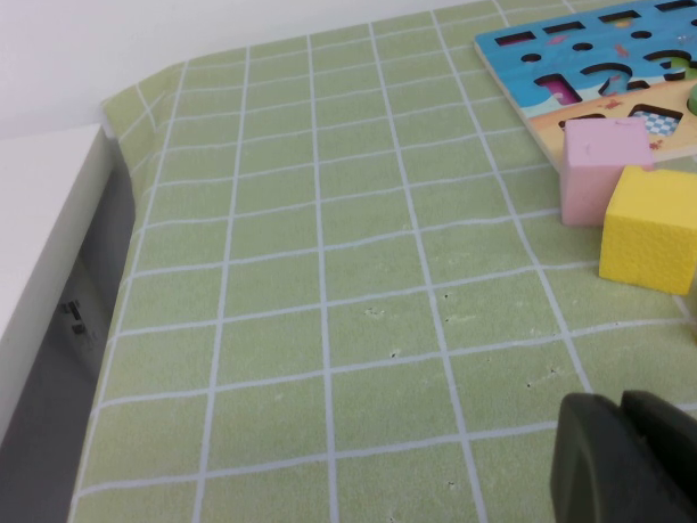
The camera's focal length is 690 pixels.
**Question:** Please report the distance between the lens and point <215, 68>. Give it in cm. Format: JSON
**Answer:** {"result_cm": 59.7}

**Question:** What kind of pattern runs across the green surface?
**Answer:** It has a grid of pale lines that divides it into squares.

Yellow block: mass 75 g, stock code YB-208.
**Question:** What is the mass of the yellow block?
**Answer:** 75 g

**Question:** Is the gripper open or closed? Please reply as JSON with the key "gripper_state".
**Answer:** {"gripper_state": "closed"}

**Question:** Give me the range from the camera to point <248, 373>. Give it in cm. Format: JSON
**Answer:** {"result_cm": 32.2}

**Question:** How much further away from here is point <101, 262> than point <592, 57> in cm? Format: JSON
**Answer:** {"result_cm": 13.0}

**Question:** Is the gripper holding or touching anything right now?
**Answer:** No, the gripper doesn't appear to be holding anything.

